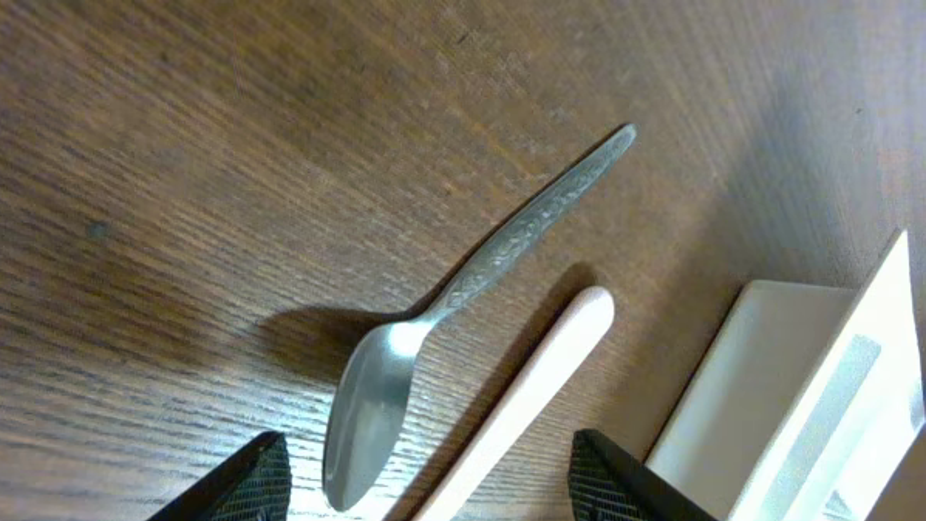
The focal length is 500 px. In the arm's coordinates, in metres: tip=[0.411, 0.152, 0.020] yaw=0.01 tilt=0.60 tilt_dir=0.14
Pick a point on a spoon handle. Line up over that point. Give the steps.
Spoon handle: at (512, 240)
Spot straight below the gripper: (363, 388)
Offset right in the picture ~ 0.050 m
Offset up in the picture ~ 0.025 m
Picture right, in the arm's axes = (cos(yaw), sin(yaw)) = (cos(0.01), sin(0.01)) = (1.000, 0.010)
Picture up, in the arm's axes = (-sin(yaw), cos(yaw)) = (-0.010, 1.000)
Move = offset right * picture right + offset up * picture up = 0.050 * (1.000, 0.010) + 0.025 * (-0.010, 1.000) = (0.050, 0.026) m
Goal = tip + move = (0.411, 0.152) + (0.050, 0.026) = (0.461, 0.178) m
Length of the move = sqrt(0.050**2 + 0.026**2) = 0.056 m
Already lined up (within 0.02 m)? 0.056 >= 0.02, so no
